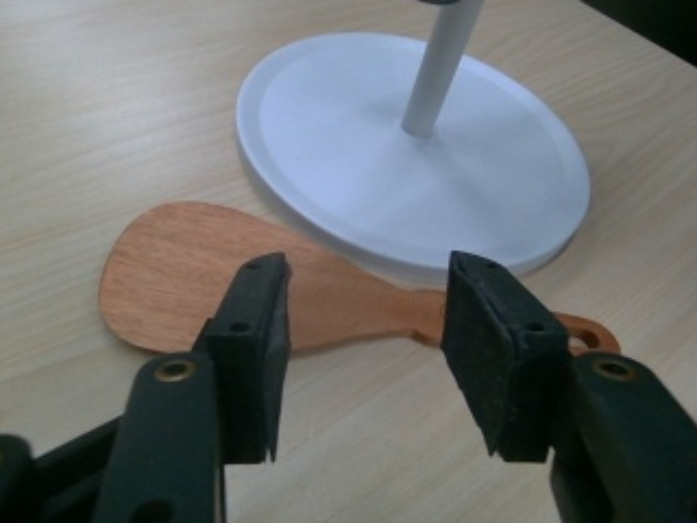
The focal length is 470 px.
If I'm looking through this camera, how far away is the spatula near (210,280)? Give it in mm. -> ~190 mm
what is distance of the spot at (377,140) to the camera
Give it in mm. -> ~262 mm
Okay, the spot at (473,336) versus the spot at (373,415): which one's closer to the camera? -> the spot at (473,336)
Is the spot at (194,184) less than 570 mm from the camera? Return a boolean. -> true
